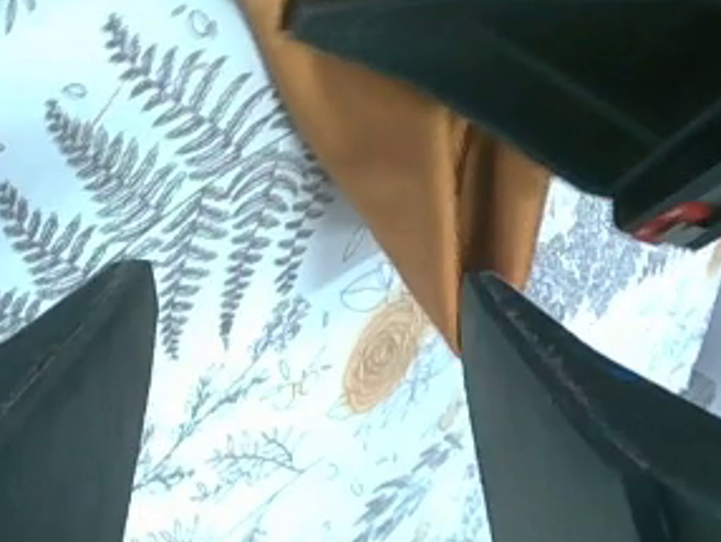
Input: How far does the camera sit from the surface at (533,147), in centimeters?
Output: 21.8 cm
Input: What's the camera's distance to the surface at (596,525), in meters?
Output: 0.081 m
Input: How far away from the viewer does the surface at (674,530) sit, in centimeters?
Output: 6.4 cm
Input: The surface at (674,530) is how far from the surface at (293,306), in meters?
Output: 0.213 m
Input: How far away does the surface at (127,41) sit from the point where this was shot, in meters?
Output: 0.186 m
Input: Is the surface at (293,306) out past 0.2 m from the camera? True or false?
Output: True
